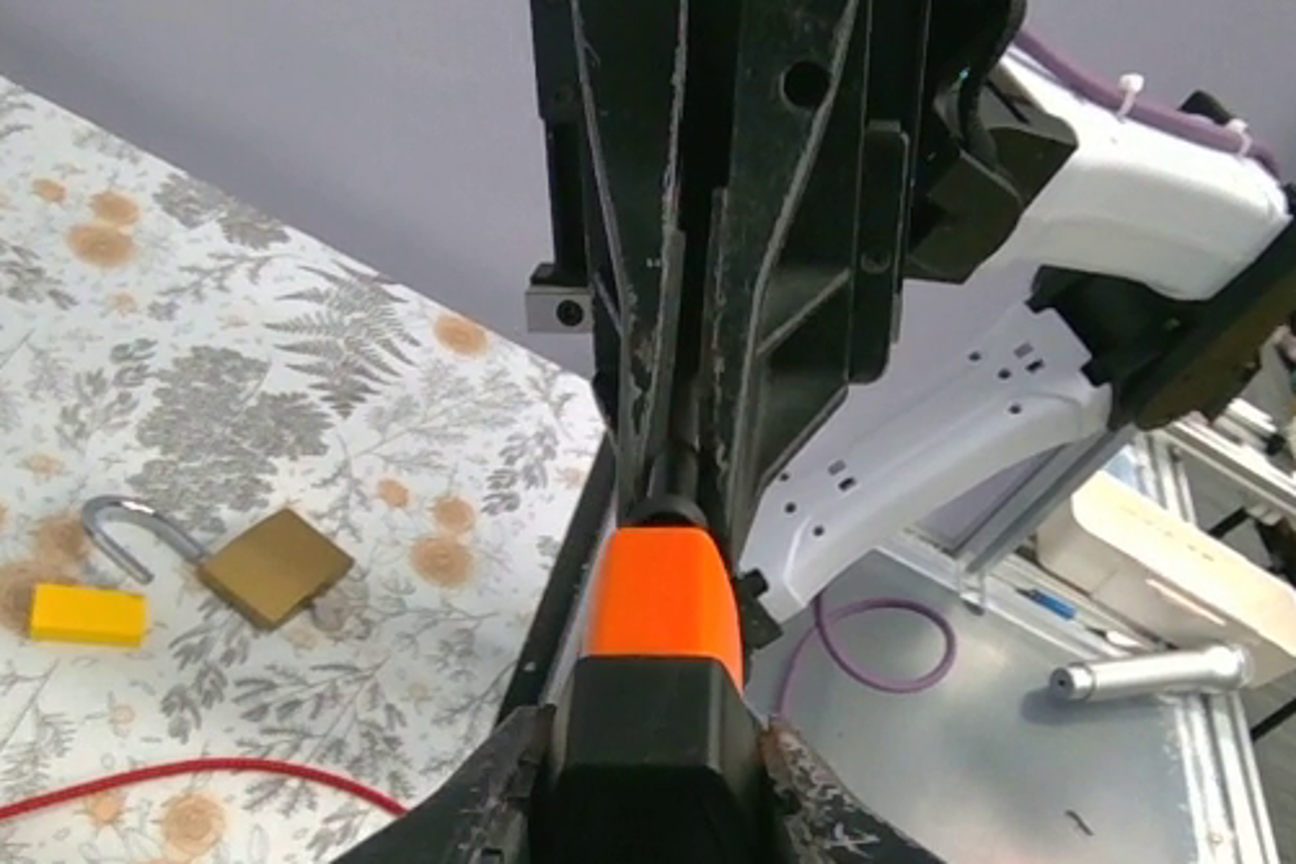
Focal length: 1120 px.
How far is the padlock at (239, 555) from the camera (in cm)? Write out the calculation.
Actual size ≈ 12.7 cm
Endpoints: (90, 500), (326, 587)
Size in the image = √((326 − 90)² + (587 − 500)²) = 252 px
Depth = focal length × actual size ÷ size in the image = 1120 × 12.7 ÷ 252 = 56.4 cm
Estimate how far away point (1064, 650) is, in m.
0.918
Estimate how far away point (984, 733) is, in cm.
80.7
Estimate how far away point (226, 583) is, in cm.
58.6
